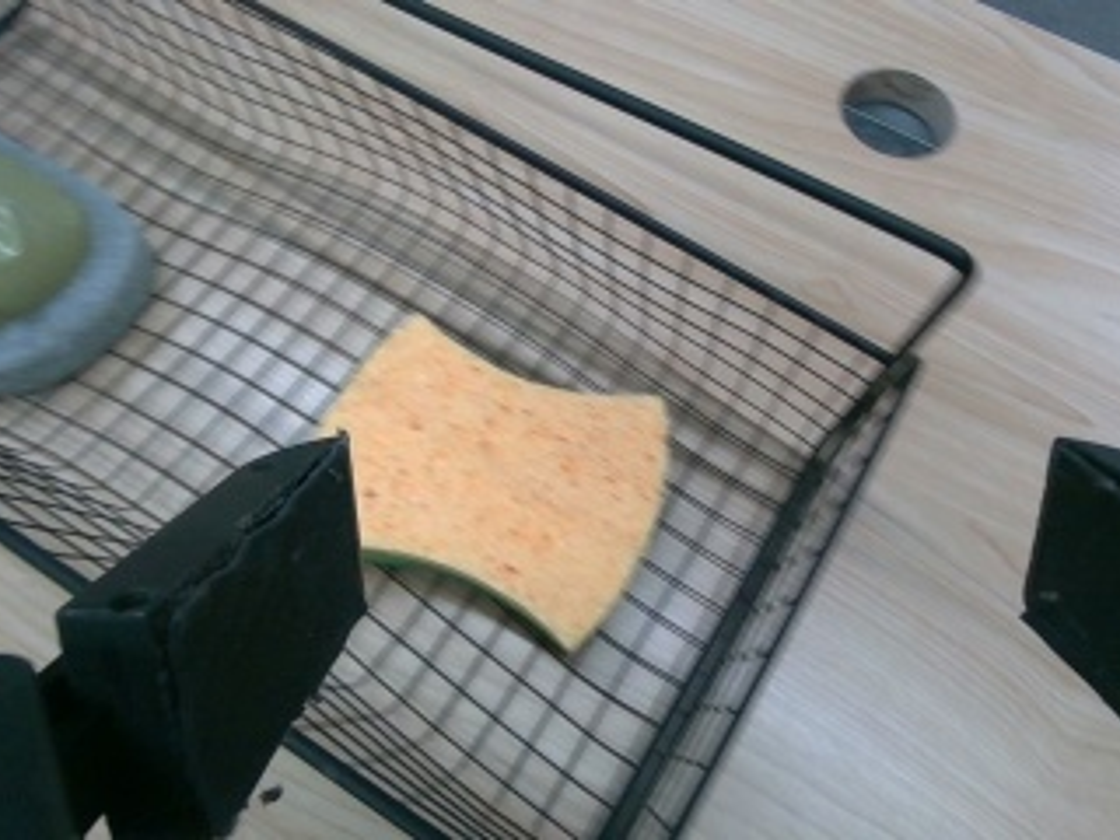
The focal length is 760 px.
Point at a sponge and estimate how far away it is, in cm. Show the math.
Location: (502, 474)
Endpoints: (338, 398), (649, 542)
Span in pixels = sqrt((649 - 338)**2 + (542 - 398)**2) = 343 px
Actual span ~ 10.0 cm
Depth = focal length * actual span / span in pixels = 760 * 10.0 / 343 = 22.2 cm
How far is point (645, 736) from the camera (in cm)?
21.7
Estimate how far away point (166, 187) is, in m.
0.283
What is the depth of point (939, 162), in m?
0.307
